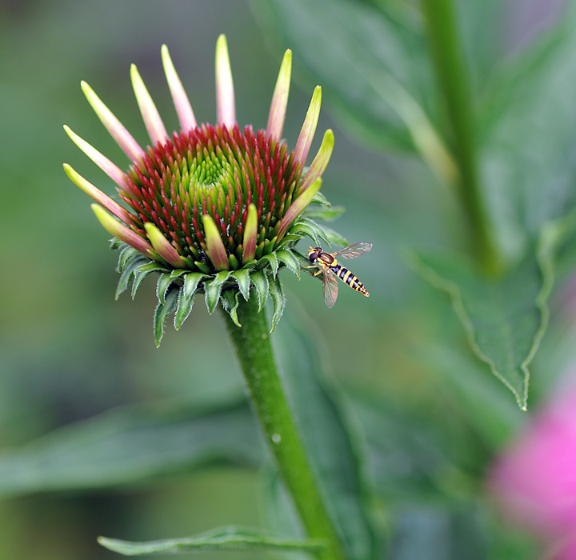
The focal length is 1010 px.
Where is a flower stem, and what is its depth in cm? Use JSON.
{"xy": [280, 424], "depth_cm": 13.5}
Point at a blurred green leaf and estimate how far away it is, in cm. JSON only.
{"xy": [214, 543], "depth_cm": 12.7}
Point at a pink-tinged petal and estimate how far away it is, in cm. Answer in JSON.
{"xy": [224, 86], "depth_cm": 13.9}
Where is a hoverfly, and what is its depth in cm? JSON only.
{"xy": [338, 269], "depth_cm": 15.1}
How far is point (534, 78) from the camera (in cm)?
18.2
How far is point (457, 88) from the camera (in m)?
0.166
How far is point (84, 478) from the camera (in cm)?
16.6
